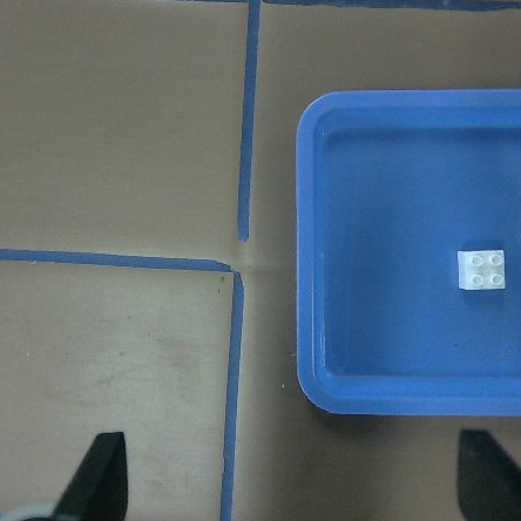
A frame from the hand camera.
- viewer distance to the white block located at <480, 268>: 45.3 cm
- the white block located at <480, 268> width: 3.6 cm
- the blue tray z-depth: 47.7 cm
